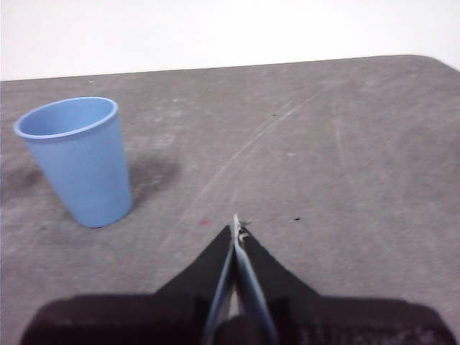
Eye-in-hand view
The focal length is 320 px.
TCP correction for the cup: left by 12.6 centimeters and up by 0.5 centimeters
the cup depth from viewpoint: 25.4 centimeters
